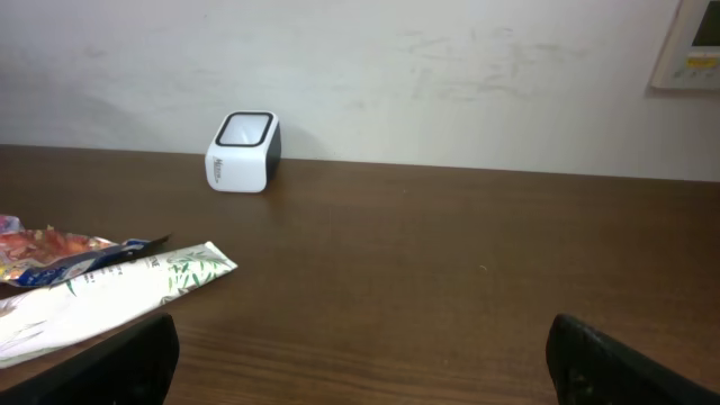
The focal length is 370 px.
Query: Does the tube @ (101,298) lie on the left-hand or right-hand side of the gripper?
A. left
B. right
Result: A
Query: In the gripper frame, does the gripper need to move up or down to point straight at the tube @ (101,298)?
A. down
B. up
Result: A
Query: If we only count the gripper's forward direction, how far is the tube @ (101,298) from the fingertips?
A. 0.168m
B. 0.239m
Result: A
